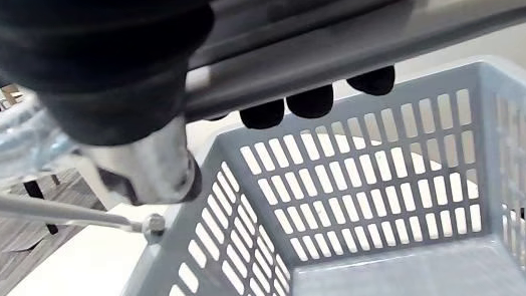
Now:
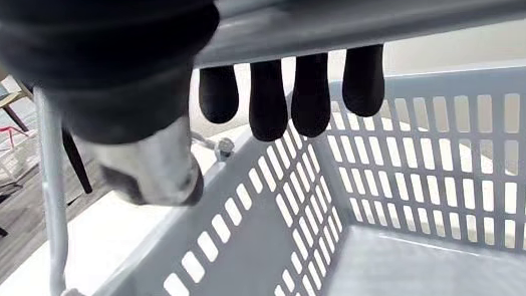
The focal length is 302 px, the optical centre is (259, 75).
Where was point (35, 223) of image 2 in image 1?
out of view
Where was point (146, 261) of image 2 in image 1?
out of view
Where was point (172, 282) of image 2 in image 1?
out of view
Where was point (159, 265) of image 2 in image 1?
out of view
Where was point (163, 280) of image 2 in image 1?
out of view
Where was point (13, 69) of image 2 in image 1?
on the gripper
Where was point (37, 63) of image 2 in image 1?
on the gripper
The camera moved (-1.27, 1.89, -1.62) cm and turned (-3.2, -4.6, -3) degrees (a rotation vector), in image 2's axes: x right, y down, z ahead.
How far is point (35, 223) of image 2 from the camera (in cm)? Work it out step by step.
Match in image 1: out of view, so can't triangulate
Estimated depth: about 167.3 cm
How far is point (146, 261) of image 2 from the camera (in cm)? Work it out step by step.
Match in image 1: out of view, so can't triangulate
Estimated depth: about 15.9 cm
